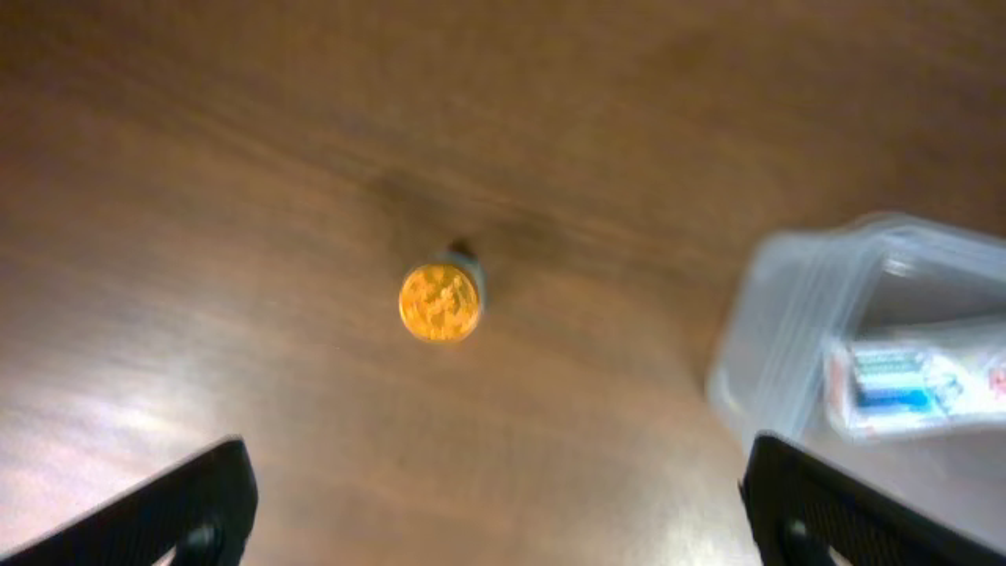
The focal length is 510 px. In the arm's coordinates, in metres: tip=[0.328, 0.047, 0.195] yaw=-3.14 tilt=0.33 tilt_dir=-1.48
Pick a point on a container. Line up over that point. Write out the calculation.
Container: at (903, 269)
Spot straight below the gripper: (513, 297)
Error right in the picture ≈ 0.223 m
Error up in the picture ≈ 0.021 m
Picture right, in the arm's axes = (cos(yaw), sin(yaw)) = (cos(-3.14), sin(-3.14)) = (-1.000, -0.002)
Picture up, in the arm's axes = (-sin(yaw), cos(yaw)) = (0.002, -1.000)
Move = error right * picture right + error up * picture up = 0.223 * (-1.000, -0.002) + 0.021 * (0.002, -1.000) = (-0.223, -0.021) m
New position = tip + move = (0.328, 0.047) + (-0.223, -0.021) = (0.105, 0.026) m
Length of the move = sqrt((-0.223)^2 + (-0.021)^2) = 0.224 m
Lined up before the move (within 0.02 m)? 0.224 >= 0.02, so no
